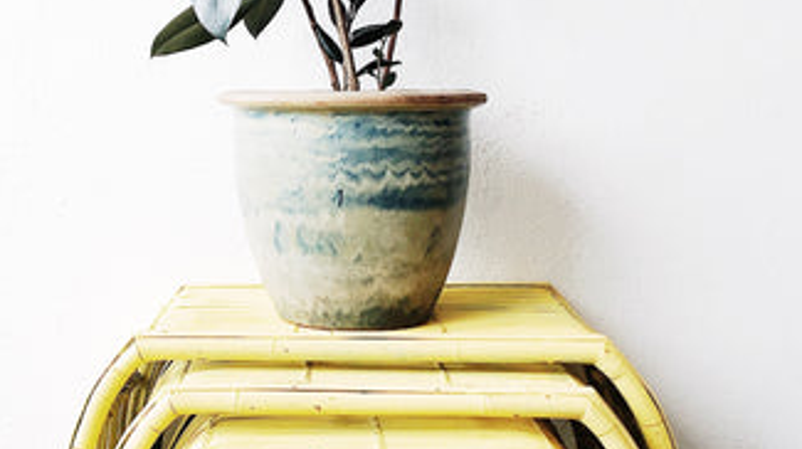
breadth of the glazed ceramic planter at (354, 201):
0.7 feet
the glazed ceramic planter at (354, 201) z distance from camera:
4.5 feet
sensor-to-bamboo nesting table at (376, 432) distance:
4.3 feet
